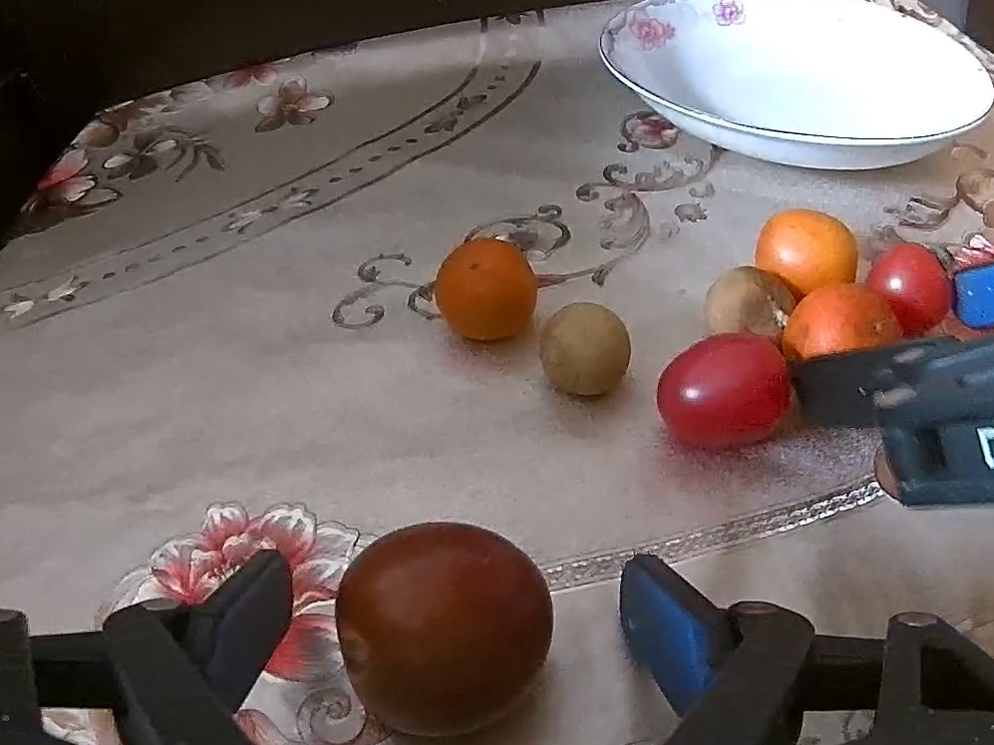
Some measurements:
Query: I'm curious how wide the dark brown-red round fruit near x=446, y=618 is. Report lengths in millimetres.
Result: 40 millimetres.
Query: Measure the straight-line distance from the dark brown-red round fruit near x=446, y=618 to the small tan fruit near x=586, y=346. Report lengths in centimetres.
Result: 9.4 centimetres.
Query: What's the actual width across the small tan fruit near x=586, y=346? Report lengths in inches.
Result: 1.0 inches.
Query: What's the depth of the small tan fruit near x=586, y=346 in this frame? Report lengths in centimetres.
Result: 19.7 centimetres.
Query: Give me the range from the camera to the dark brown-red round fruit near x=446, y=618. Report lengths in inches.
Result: 5.0 inches.
